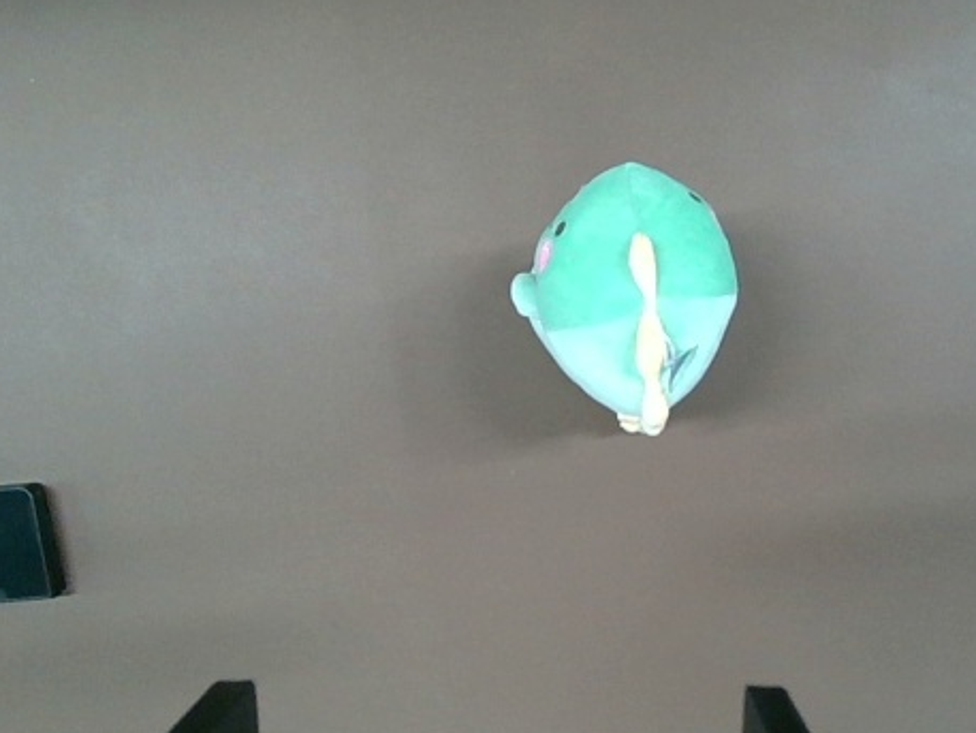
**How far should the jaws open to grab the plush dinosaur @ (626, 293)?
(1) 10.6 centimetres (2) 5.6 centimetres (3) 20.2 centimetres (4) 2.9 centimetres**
1

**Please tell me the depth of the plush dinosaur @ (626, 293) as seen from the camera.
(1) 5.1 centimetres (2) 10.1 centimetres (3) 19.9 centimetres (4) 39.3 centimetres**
4

